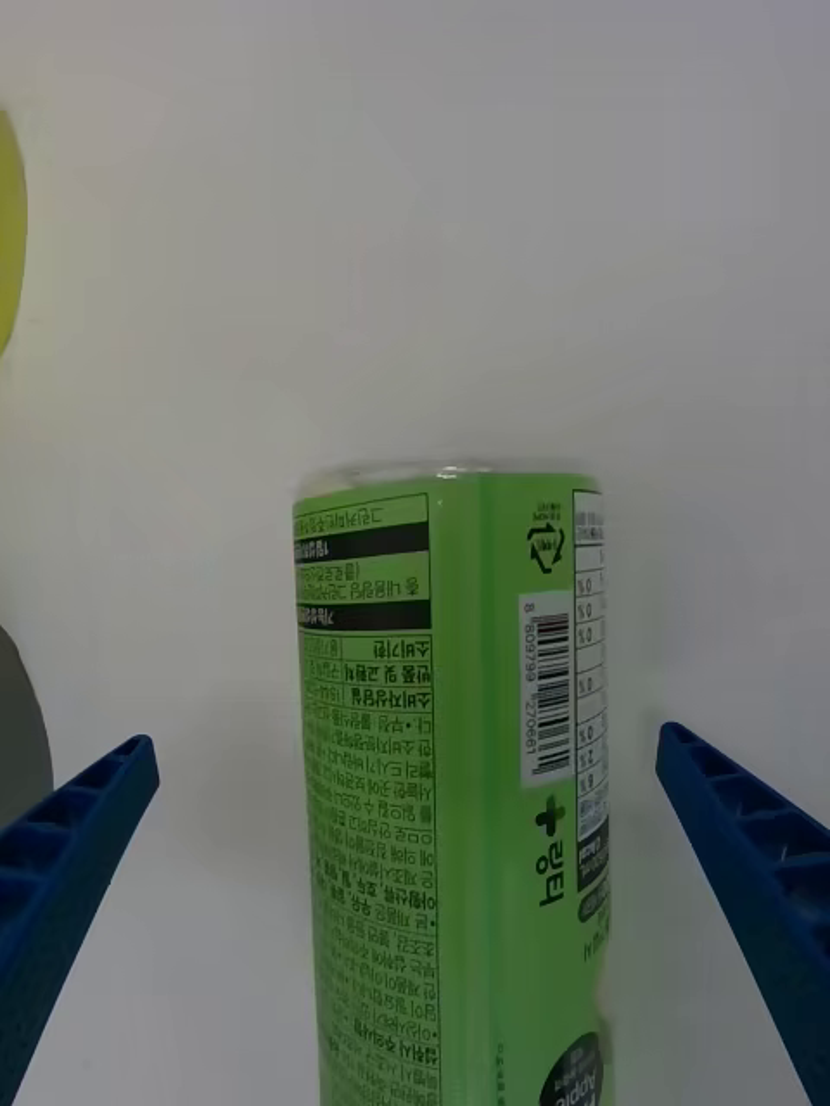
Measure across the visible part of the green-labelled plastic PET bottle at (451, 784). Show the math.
Physical size ≈ 5.9 cm
Endpoints: (307, 786), (607, 782)
Apparent size = √((607 - 307)² + (786 - 782)²) = 300 px
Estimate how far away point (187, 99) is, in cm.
20.8
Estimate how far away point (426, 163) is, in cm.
17.6
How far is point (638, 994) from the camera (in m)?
0.166
